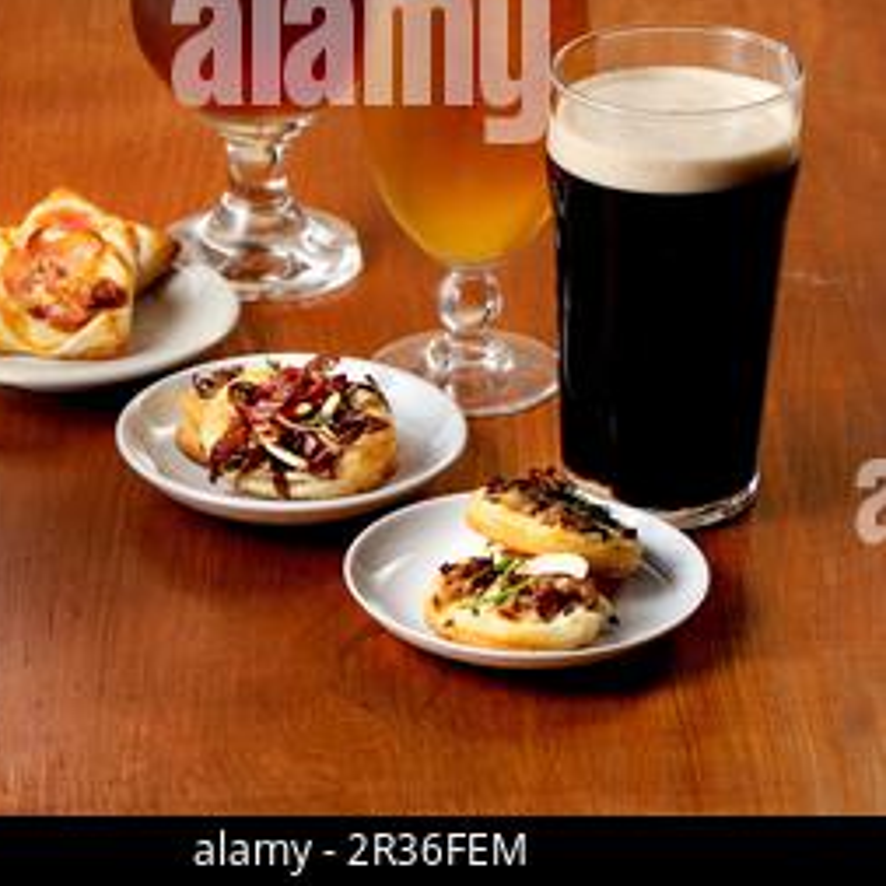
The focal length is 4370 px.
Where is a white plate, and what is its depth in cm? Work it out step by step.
Pixel: (450, 537)
Opposite edges: (344, 572), (702, 597)
Size in pixels = sqrt((702 - 344)^2 + (597 - 572)^2) = 359 px
True size: about 11.0 cm
Distance from the camera = focal length * true size / size in pixels = 4370 * 11.0 / 359 = 133.9 cm
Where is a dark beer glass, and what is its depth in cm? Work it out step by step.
Pixel: (670, 257)
Opposite edges: (663, 513), (677, 29)
Size in pixels = sqrt((677 - 663)^2 + (513 - 29)^2) = 484 px
True size: about 15.4 cm
Distance from the camera = focal length * true size / size in pixels = 4370 * 15.4 / 484 = 139.0 cm
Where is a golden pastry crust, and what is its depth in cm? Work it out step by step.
Pixel: (288, 432)
Opposite edges: (180, 414), (393, 446)
Size in pixels = sqrt((393 - 180)^2 + (446 - 414)^2) = 215 px
True size: about 6.8 cm
Distance from the camera = focal length * true size / size in pixels = 4370 * 6.8 / 215 = 138.2 cm
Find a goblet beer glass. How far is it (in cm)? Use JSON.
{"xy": [457, 117], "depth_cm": 148.8}
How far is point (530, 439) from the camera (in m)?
1.446
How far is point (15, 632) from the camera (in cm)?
132.3
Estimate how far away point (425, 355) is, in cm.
150.9
